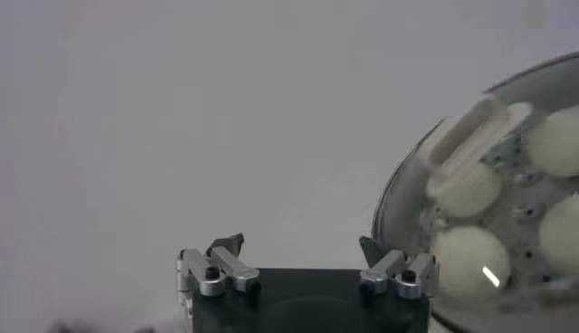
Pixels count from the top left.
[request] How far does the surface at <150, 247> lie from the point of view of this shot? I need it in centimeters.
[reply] 68 centimetres
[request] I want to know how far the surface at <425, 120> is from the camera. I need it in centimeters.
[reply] 62 centimetres
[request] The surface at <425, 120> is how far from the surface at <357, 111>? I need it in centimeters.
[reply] 14 centimetres
